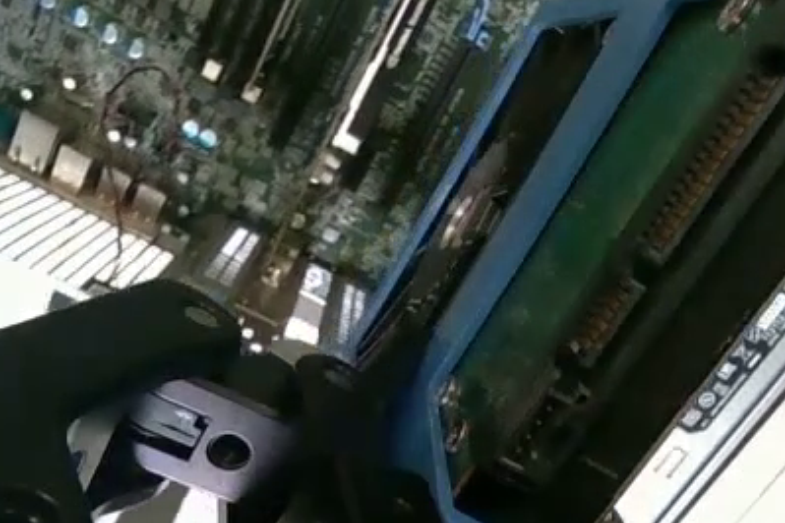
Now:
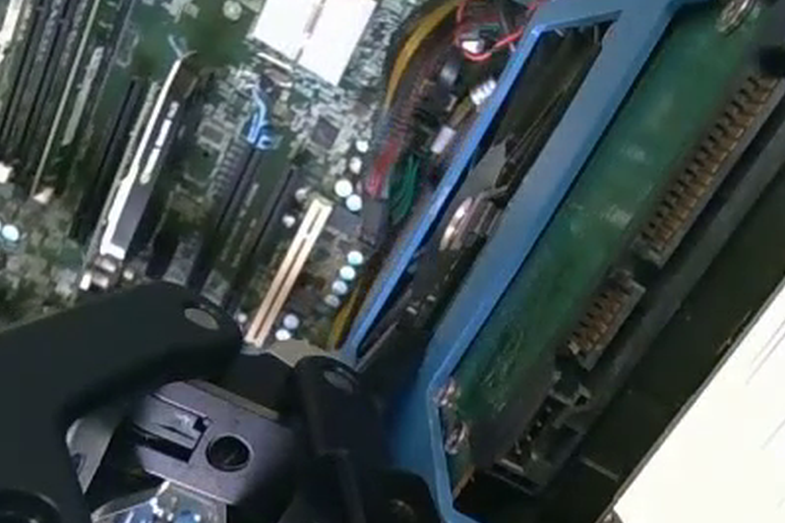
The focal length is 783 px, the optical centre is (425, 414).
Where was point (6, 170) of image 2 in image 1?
[217, 67]
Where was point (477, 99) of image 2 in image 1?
out of view
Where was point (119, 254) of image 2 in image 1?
[352, 145]
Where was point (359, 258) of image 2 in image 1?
hidden
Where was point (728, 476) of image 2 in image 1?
out of view
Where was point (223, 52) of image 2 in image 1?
out of view
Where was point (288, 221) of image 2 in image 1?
hidden
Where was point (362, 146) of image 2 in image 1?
hidden
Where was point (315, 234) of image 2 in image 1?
hidden
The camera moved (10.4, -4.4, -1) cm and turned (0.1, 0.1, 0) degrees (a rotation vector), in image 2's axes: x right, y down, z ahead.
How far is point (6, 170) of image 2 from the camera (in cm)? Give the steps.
In image 1: (217, 67)
Lens distortion: small
Without the rotation = (217, 67) rotated by (-0.1, -0.1, 0) degrees = (216, 68)
Shift in x = 216 − 6 = 210 px
Pixels from centre = 216 − 425 = -209 px
Depth = (focal length × move right − pixels from centre × move ahead) / shift = (783 × 10.4 − (-209) × (-1)) / 210 = (8143.2 − 209) / 210 = 7934.2 / 210 = 37.8 cm
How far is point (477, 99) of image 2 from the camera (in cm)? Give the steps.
In image 1: out of view, so can't triangulate
Estimated depth ≈ 37.7 cm
